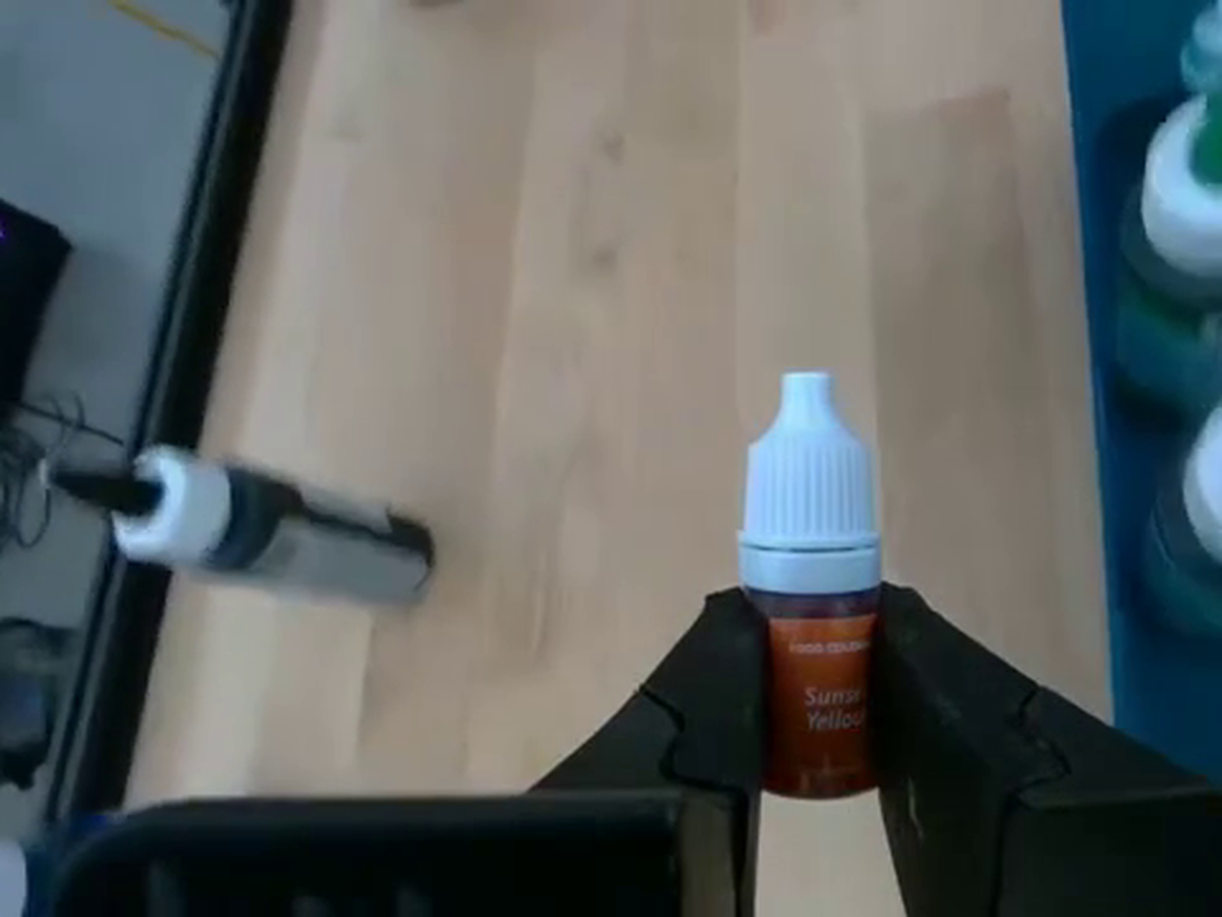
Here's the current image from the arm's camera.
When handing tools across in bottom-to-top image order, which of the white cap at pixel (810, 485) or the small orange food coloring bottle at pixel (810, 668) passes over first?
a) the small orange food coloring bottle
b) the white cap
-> a
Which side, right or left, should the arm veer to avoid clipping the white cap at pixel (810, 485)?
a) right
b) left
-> b
